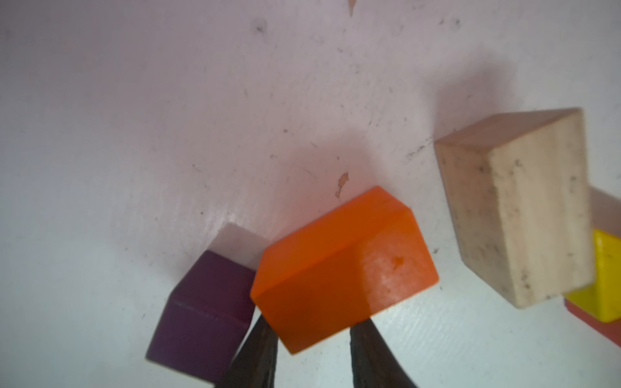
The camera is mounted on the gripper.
[request] The gripper must shift which way to line up with the purple cube, left or right? Format: JSON
[reply] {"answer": "left"}
[request] Give me the range from the camera to the purple cube. Answer in millimetres. No need to be exact. Format: JSON
[reply] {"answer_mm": 75}
